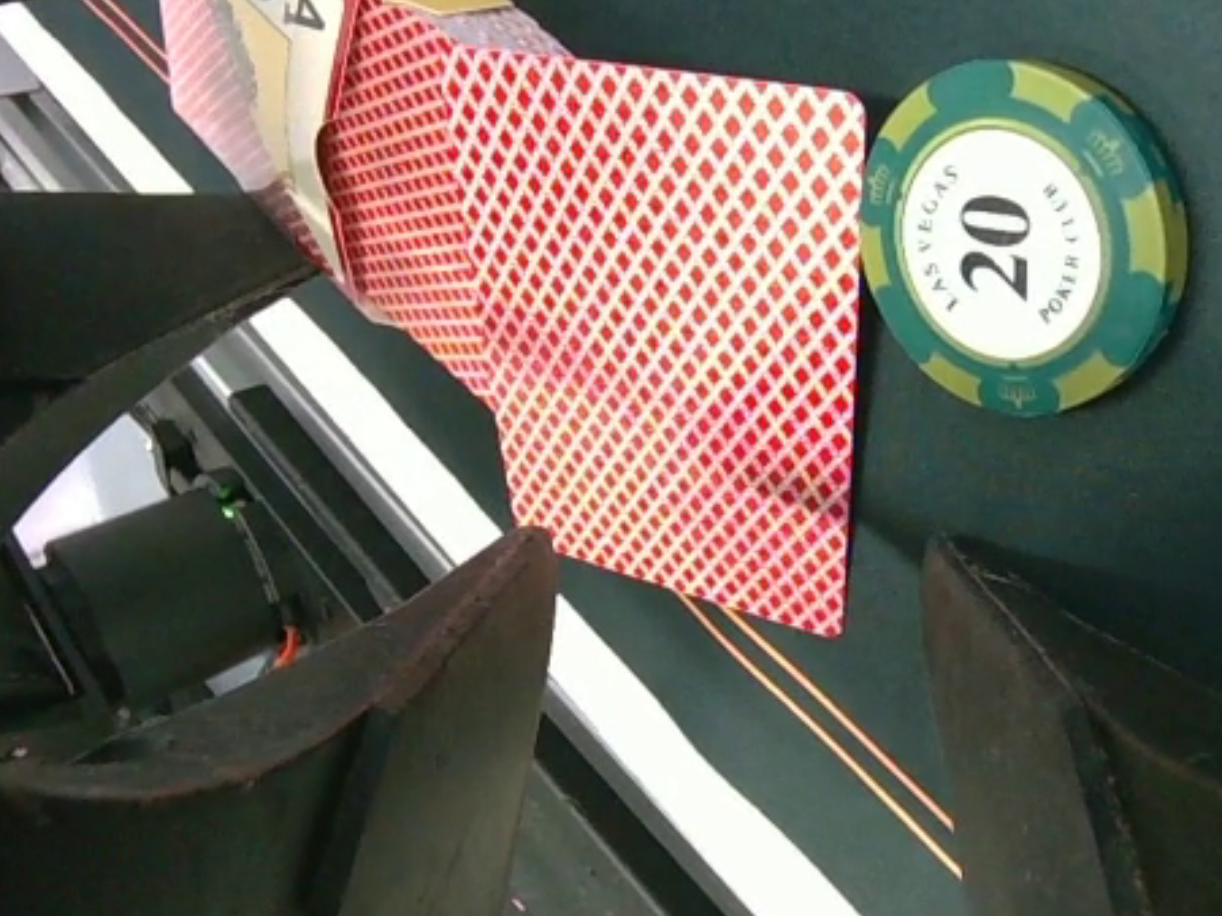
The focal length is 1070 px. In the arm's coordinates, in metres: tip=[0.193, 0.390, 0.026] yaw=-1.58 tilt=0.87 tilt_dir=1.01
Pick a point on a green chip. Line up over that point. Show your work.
Green chip: pixel (1022, 204)
Where the gripper would land: (821, 515)
Gap right in the picture ≈ 0.030 m
Gap up in the picture ≈ 0.053 m
Picture right, in the arm's axes = (cos(yaw), sin(yaw)) = (cos(-1.58), sin(-1.58)) = (-0.009, -1.000)
Picture up, in the arm's axes = (-sin(yaw), cos(yaw)) = (1.000, -0.009)
Move = gap right * picture right + gap up * picture up = 0.030 * (-0.009, -1.000) + 0.053 * (1.000, -0.009) = (0.053, -0.030) m
New position = tip + move = (0.193, 0.390) + (0.053, -0.030) = (0.246, 0.360) m
Length of the move = sqrt(0.053^2 + (-0.030)^2) = 0.061 m
Lined up already (within 0.02 m)? 0.061 >= 0.02, so no
